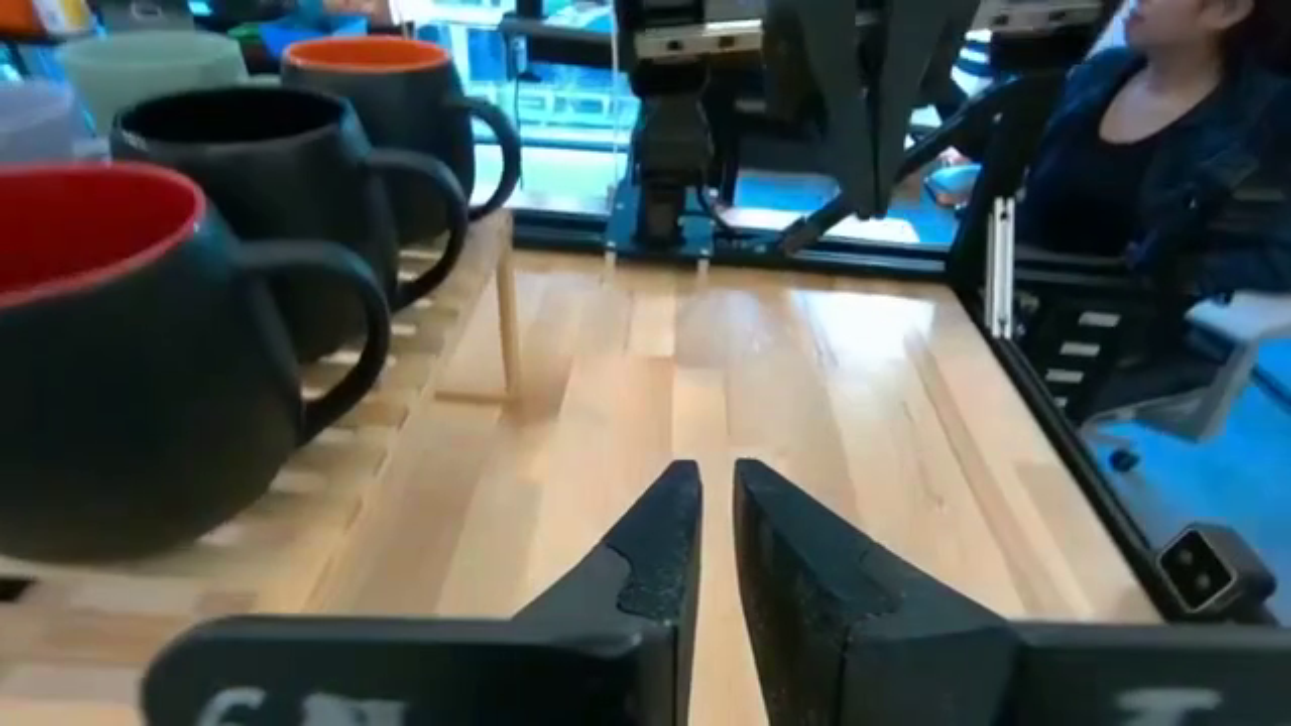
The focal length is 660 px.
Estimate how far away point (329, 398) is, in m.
0.246
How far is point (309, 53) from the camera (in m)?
0.358
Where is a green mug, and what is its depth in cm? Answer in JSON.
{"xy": [128, 67], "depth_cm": 34.0}
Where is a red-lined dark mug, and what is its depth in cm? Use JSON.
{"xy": [158, 416], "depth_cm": 17.4}
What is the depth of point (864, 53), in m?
0.234
